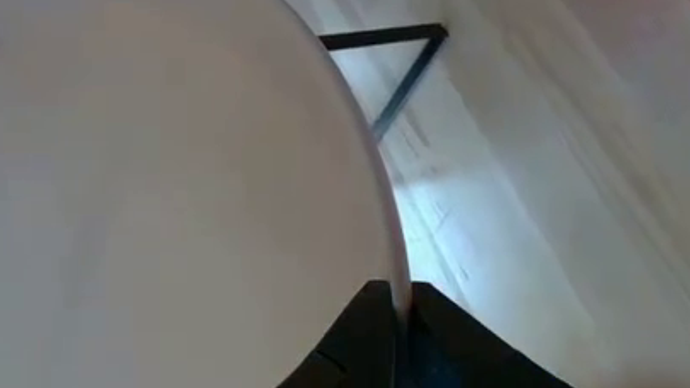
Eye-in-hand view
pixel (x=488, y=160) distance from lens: 347 mm
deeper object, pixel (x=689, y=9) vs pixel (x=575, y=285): pixel (x=575, y=285)
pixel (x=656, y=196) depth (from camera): 257 mm
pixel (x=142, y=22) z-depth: 135 mm
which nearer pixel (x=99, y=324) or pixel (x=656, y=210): pixel (x=99, y=324)
